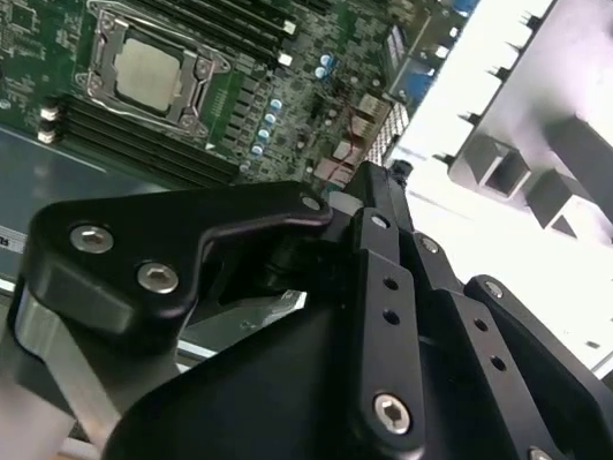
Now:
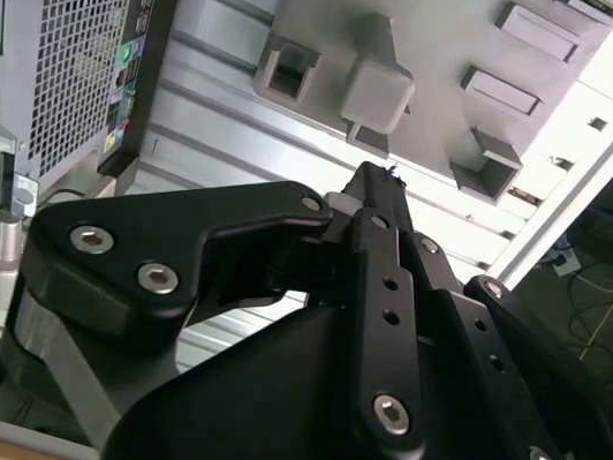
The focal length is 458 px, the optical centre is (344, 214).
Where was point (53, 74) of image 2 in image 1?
hidden
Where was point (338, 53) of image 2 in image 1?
[535, 151]
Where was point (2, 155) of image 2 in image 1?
hidden
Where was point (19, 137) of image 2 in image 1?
hidden
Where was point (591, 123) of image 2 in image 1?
out of view
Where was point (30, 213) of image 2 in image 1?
hidden
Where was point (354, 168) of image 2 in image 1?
[522, 242]
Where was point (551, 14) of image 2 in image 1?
out of view
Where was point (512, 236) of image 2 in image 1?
out of view
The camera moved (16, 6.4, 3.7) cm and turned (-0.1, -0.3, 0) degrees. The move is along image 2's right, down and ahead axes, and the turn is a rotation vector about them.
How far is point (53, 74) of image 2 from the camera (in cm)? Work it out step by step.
Same point in image 1: hidden, so can't triangulate
Estimated depth: about 22.2 cm
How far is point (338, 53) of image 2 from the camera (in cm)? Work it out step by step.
Same point in image 1: (535, 151)
Lens distortion: small
Corrected for the turn = (535, 151) rotated by (0.1, 0.3, 0) degrees = (538, 150)
Parallax in x = 538 - 338 = 200 px
Pixels from centre = 538 - 344 = 194 px
Depth = (focal length * move right - pixels from centre * move ahead) / parallax = (458 * 16 - 194 * 3.7) / 200 = (7328 - 717.8) / 200 = 6610.2 / 200 = 33.1 cm
